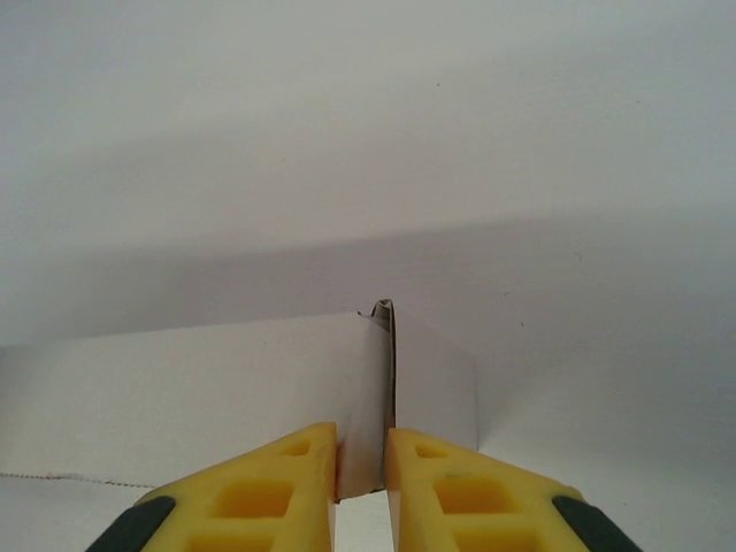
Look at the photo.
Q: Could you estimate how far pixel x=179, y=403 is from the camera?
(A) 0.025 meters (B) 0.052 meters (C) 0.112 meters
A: (C) 0.112 meters
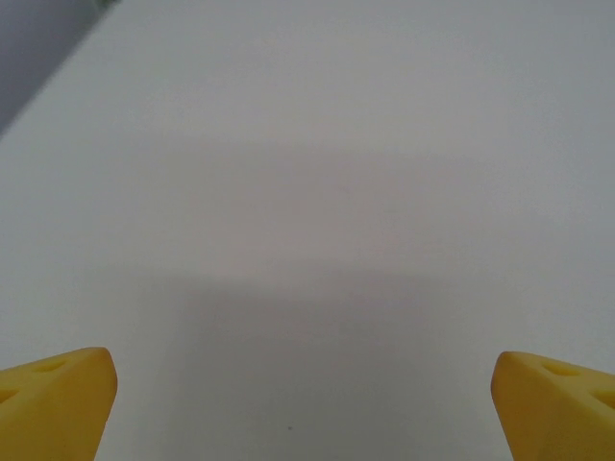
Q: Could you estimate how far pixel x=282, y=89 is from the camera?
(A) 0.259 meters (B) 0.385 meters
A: (A) 0.259 meters
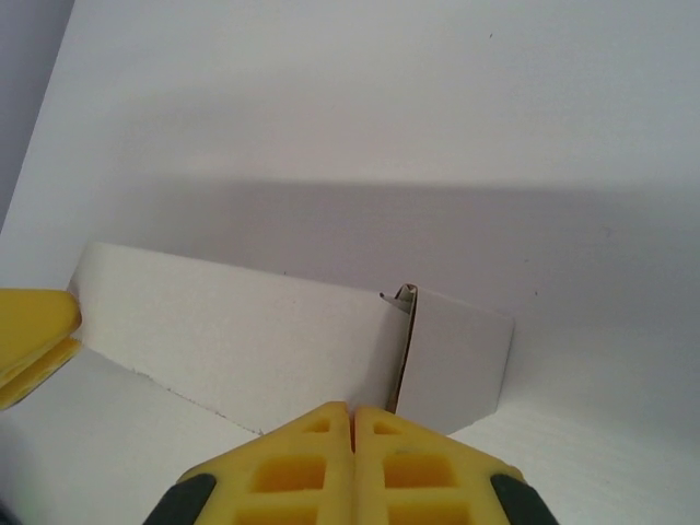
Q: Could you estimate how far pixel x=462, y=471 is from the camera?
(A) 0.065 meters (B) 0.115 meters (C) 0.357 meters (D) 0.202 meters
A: (A) 0.065 meters
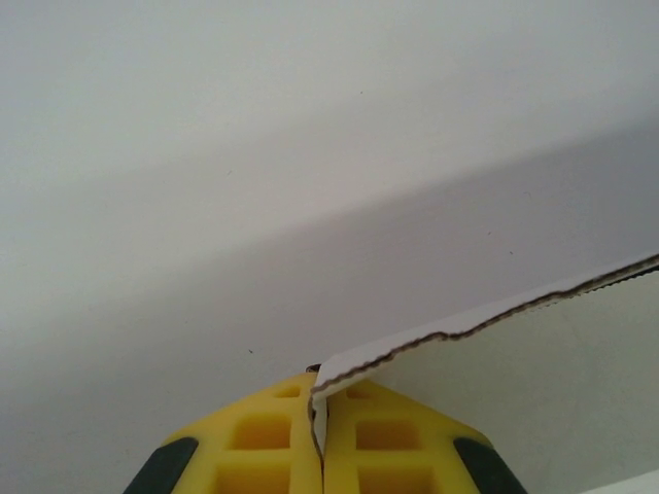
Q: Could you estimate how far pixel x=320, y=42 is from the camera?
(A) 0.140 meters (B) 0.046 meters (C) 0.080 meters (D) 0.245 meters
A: (D) 0.245 meters
